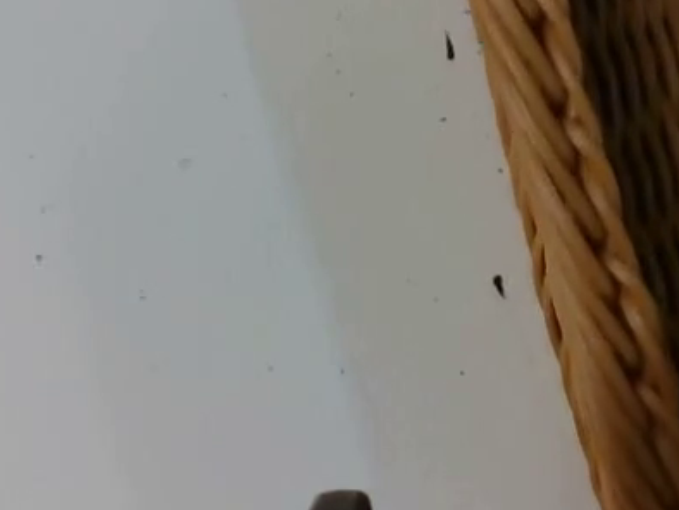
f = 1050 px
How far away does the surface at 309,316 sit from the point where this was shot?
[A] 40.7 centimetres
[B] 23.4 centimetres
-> B
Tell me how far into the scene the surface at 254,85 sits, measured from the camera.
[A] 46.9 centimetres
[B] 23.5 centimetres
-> B
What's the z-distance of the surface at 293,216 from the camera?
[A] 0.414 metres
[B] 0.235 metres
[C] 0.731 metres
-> B
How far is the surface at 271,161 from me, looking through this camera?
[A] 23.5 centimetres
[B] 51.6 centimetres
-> A
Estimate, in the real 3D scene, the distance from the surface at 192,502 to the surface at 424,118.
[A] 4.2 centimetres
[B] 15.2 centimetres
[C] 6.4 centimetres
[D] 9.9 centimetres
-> D
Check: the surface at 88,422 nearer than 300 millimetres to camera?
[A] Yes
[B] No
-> A
